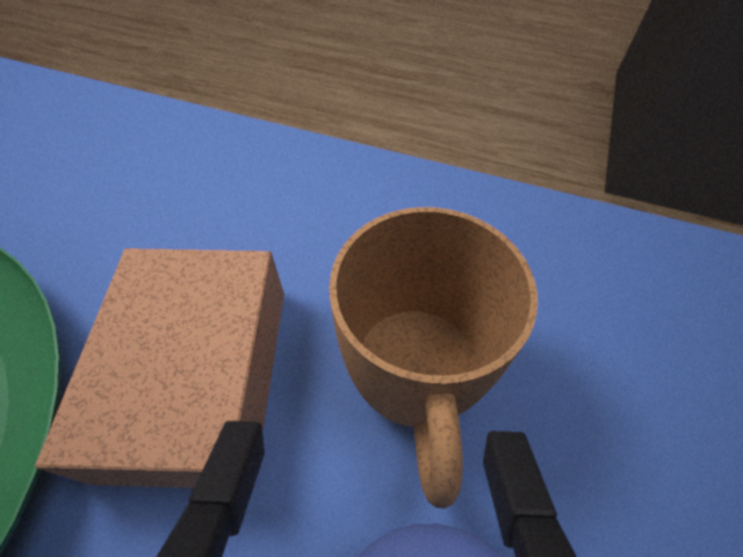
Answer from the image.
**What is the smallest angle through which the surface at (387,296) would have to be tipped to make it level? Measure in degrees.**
82°

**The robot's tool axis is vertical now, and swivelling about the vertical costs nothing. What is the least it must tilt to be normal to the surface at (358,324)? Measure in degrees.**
81°

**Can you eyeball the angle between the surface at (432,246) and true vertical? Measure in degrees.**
2°

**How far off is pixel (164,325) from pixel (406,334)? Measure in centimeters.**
10.9 centimetres

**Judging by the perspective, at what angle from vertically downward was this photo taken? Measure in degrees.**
33°

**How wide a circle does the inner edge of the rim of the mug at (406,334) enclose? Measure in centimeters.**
6.6 centimetres

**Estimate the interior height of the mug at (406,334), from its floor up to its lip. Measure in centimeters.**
6.8 centimetres

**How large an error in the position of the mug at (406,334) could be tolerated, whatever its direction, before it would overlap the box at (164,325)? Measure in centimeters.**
3.3 centimetres

